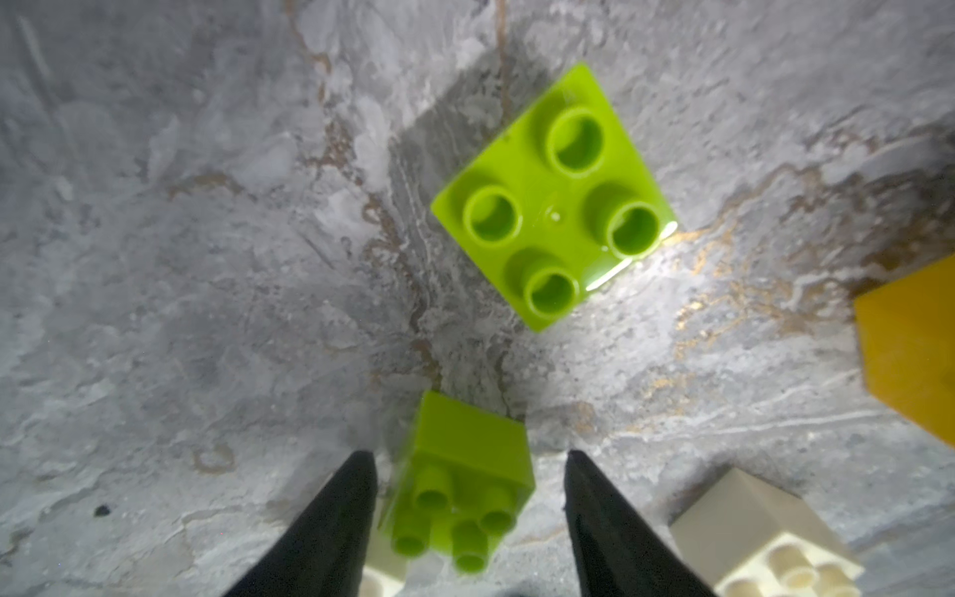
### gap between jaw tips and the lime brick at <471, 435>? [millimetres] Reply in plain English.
The straight-line distance between the gripper tips and the lime brick at <471, 435> is 19 millimetres.

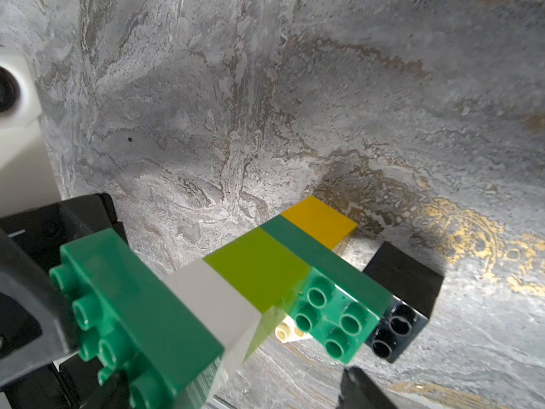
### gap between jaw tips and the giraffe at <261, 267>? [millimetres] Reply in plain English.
The straight-line distance between the gripper tips and the giraffe at <261, 267> is 42 millimetres.

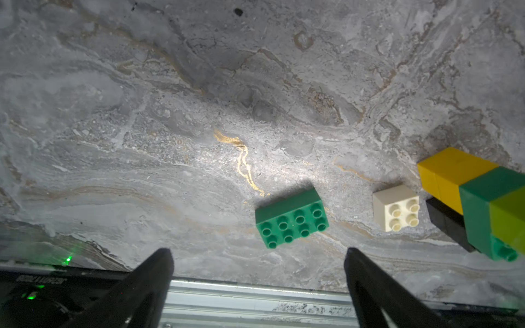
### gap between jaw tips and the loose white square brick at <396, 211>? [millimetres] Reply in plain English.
The straight-line distance between the gripper tips and the loose white square brick at <396, 211> is 150 millimetres.

